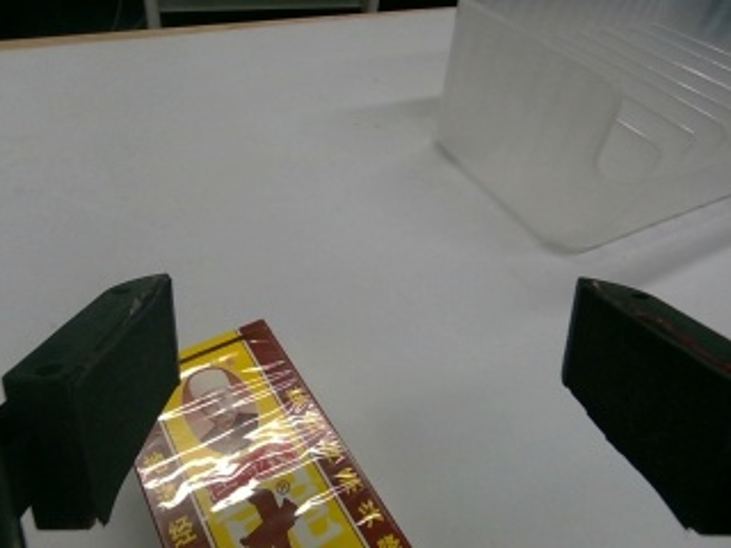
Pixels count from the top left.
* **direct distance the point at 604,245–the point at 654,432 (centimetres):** 23.1
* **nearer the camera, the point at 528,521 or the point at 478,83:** point at 528,521
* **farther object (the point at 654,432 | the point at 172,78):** point at 172,78
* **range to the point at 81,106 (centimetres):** 31.2
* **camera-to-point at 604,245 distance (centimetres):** 28.9
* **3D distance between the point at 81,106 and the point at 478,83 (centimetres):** 25.2
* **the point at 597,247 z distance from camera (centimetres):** 28.7
